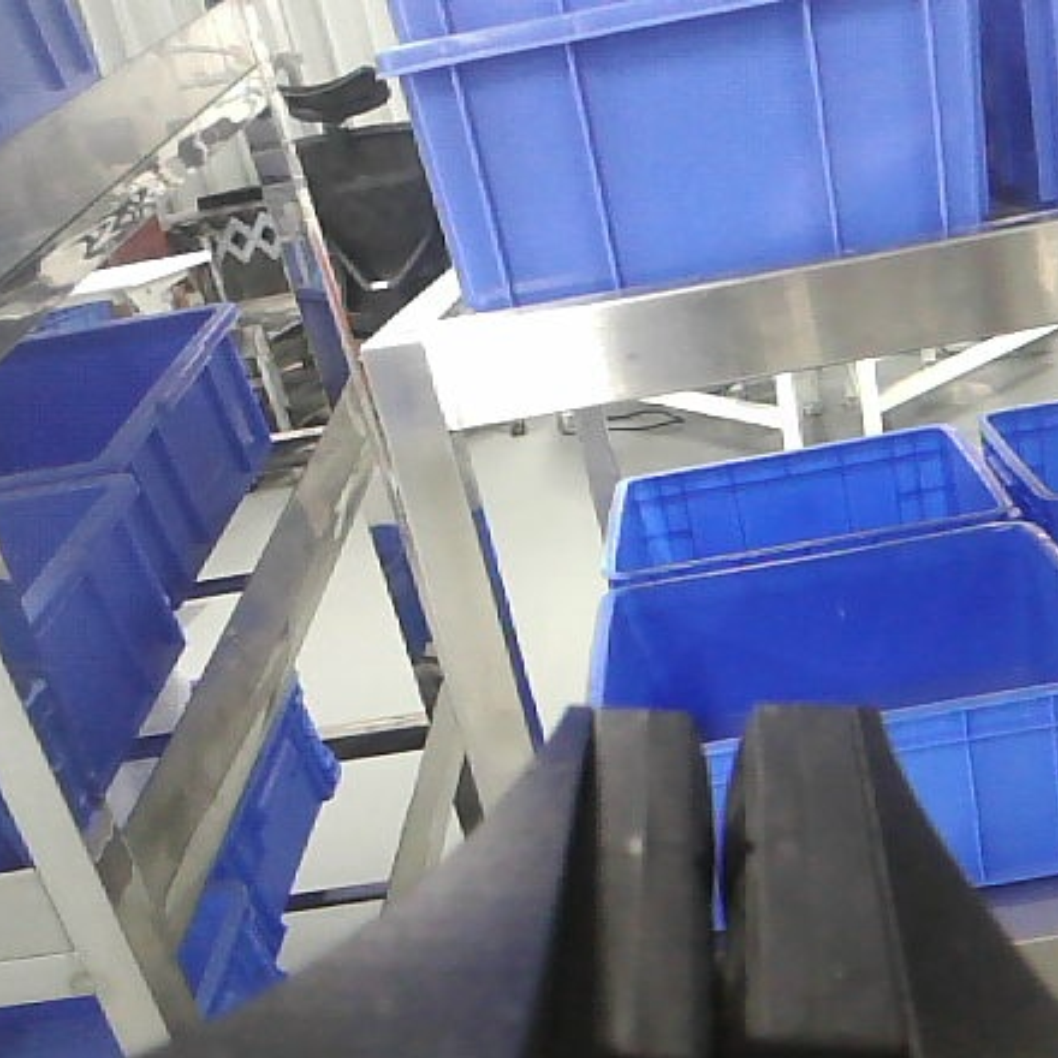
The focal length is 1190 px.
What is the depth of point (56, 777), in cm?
74.2
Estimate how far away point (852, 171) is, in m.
0.691
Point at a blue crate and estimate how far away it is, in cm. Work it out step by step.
Pixel: (614, 143)
Edges: (424, 155), (982, 155)
Size in pixels = 982 - 424 = 558 px
Real size ≈ 32.3 cm
Depth = focal length * real size / size in pixels = 1190 * 32.3 / 558 = 68.9 cm
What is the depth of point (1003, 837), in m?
0.890
